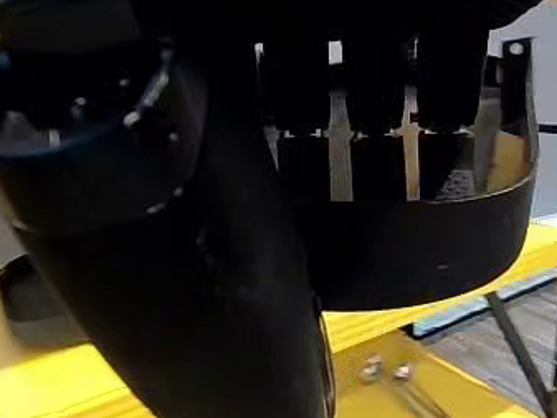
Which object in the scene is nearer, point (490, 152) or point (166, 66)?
point (166, 66)

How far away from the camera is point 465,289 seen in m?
0.090

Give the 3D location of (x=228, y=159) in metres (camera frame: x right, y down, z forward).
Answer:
(-0.006, -0.006, 0.065)

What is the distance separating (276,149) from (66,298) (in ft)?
0.137

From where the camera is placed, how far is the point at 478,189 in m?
0.083

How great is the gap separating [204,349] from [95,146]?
33mm

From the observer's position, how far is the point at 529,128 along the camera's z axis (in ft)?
0.298

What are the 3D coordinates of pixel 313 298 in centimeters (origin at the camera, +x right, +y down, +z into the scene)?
(0.6, 1.5, 8.3)

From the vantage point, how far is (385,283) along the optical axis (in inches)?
3.45

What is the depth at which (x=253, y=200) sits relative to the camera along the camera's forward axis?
0.068 metres

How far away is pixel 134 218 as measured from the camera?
0.202 feet

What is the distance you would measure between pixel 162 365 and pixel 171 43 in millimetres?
45

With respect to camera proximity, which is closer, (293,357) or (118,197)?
(118,197)

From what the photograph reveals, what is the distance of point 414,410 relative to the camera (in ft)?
2.493

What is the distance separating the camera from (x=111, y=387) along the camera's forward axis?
40.6 centimetres

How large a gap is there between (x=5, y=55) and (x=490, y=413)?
83.9cm

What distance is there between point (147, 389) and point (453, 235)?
56 millimetres

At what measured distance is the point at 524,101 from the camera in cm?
9.3

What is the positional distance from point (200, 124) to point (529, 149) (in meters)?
0.061

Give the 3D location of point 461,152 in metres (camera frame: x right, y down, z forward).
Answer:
(0.033, -0.010, 0.087)

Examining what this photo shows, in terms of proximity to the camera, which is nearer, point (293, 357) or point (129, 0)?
point (129, 0)
